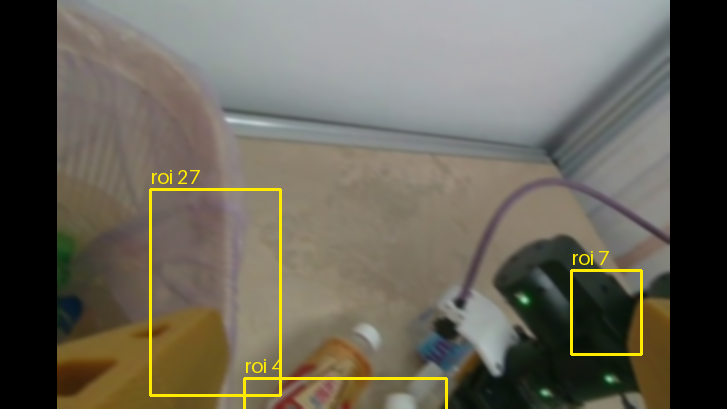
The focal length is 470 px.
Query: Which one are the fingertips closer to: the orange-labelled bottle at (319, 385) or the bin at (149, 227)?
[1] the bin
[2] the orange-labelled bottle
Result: 1
